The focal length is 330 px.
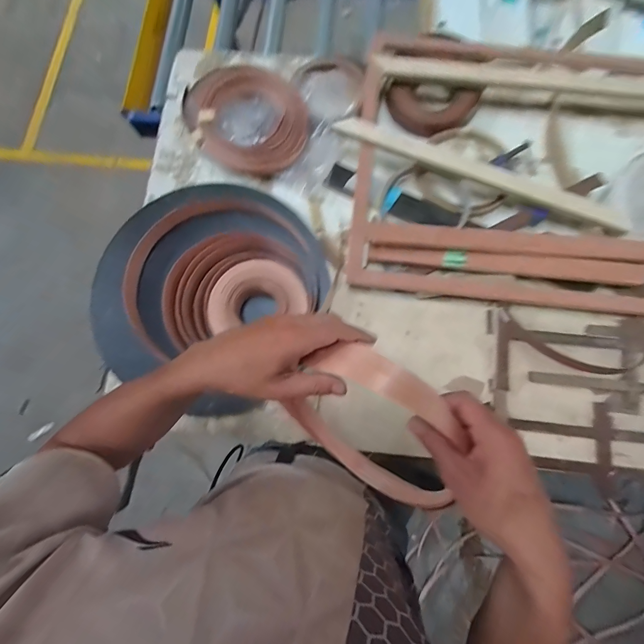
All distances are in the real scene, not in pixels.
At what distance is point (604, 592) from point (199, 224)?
1.807m

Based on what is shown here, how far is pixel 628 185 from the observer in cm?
68.3

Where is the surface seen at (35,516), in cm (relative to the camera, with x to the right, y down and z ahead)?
(-20.2, 13.8, 23.0)

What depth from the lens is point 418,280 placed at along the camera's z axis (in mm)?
665

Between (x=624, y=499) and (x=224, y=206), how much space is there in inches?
69.55

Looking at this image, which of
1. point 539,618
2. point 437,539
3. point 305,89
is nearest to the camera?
point 539,618

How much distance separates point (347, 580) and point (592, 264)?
0.697 m

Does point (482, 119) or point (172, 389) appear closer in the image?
point (172, 389)

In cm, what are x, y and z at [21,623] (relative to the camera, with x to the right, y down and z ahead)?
(-15.0, 15.1, 16.3)

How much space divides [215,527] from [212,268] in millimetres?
484

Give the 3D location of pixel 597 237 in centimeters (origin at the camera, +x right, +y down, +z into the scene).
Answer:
(54.8, -16.8, 64.8)

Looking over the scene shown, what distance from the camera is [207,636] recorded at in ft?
0.589

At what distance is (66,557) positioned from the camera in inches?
7.97

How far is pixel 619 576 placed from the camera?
1.166 meters

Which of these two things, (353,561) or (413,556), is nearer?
(353,561)

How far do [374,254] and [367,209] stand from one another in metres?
0.095

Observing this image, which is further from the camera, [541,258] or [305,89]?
[305,89]

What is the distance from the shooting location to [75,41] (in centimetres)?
176.6

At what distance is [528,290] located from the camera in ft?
2.113

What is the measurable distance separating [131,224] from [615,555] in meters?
1.890

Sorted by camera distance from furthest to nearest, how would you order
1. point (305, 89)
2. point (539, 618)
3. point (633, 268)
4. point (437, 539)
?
1. point (437, 539)
2. point (305, 89)
3. point (633, 268)
4. point (539, 618)

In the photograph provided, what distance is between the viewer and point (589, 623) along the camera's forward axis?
117.2cm

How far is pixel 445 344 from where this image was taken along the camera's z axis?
25.37 inches
